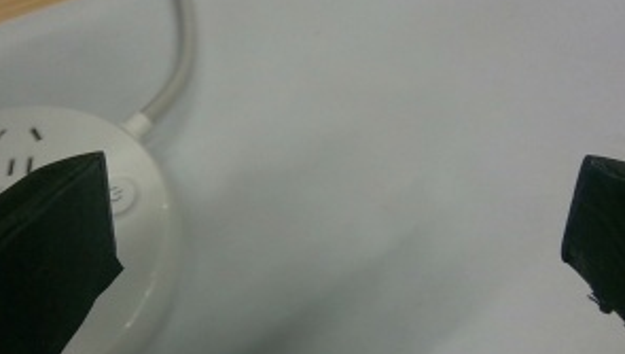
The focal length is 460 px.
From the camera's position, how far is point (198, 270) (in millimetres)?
185

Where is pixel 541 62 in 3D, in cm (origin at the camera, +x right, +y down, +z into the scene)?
(13.3, -6.7, 26.9)

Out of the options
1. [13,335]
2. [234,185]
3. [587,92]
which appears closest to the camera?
[13,335]

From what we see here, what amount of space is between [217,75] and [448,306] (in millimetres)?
155

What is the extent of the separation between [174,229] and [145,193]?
17 millimetres

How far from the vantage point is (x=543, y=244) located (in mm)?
209

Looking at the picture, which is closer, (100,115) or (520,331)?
(520,331)

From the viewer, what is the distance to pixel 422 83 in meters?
0.25

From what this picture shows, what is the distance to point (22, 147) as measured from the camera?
0.557 ft

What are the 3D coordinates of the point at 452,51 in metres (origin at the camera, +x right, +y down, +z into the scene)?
(0.080, -0.072, 0.265)

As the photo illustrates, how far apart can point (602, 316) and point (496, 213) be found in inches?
2.25

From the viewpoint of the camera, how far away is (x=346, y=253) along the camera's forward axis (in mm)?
196

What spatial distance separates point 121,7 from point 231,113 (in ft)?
0.32

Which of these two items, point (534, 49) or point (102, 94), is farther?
point (534, 49)

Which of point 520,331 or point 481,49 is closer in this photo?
point 520,331

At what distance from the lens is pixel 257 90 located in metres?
0.23

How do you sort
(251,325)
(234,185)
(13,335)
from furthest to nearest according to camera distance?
(234,185)
(251,325)
(13,335)

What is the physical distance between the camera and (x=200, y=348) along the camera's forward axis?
0.560 feet

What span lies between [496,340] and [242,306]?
100mm

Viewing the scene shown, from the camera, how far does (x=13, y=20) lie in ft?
0.79

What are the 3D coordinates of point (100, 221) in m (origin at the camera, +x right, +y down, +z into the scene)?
(-0.038, 0.008, 0.082)

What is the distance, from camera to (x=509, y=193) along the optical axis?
0.22 m

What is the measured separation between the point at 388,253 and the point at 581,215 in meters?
0.12
